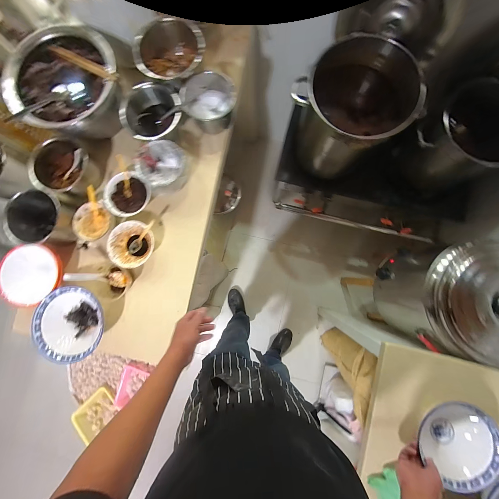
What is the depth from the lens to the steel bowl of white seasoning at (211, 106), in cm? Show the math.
Edges: (208, 71), (208, 133)
Real size across the view ≈ 19.0 cm
Size in pixels = 133 - 71 = 62 px
Focal length ≈ 220 px
Distance from the camera = focal length * real size / size in pixels = 220 * 19.0 / 62 = 67.4 cm
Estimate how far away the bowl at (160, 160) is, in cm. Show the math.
Edges: (134, 164), (186, 164)
Real size across the view ≈ 15.5 cm
Size in pixels = 186 - 134 = 52 px
Distance from the camera = focal length * real size / size in pixels = 220 * 15.5 / 52 = 65.6 cm
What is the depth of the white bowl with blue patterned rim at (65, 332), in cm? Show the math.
Edges: (67, 285), (67, 365)
Real size across the view ≈ 21.5 cm
Size in pixels = 365 - 285 = 80 px
Distance from the camera = focal length * real size / size in pixels = 220 * 21.5 / 80 = 59.1 cm
